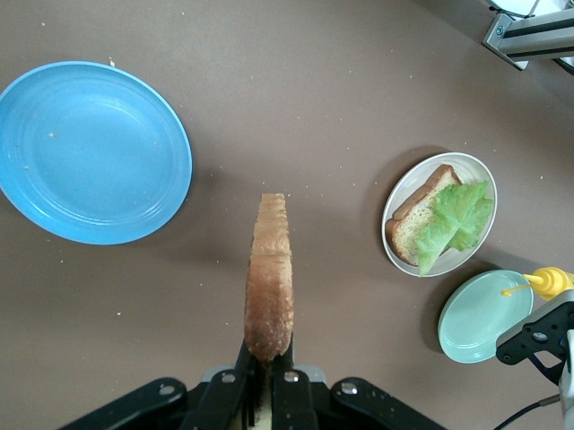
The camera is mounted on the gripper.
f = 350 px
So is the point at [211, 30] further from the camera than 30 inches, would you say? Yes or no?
No.
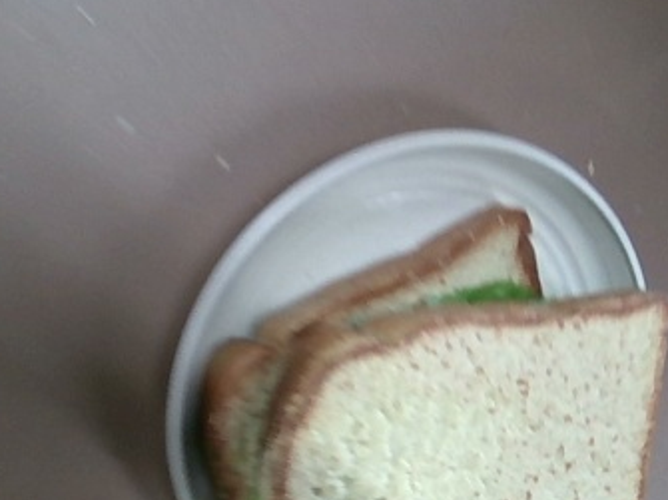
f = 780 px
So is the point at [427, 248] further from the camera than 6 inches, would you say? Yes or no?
Yes.
